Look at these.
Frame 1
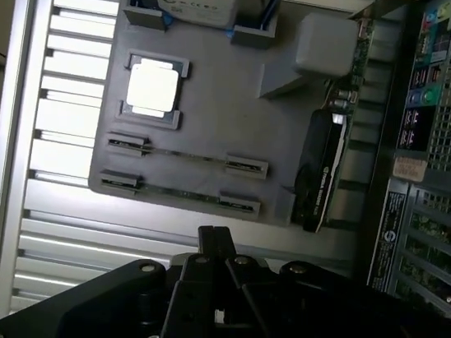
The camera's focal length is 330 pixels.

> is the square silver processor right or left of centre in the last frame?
Left
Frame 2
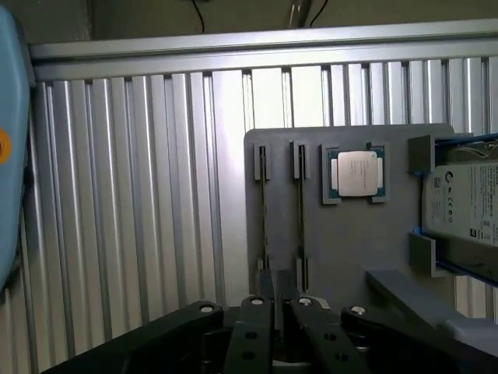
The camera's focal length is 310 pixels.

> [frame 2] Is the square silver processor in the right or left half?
Right
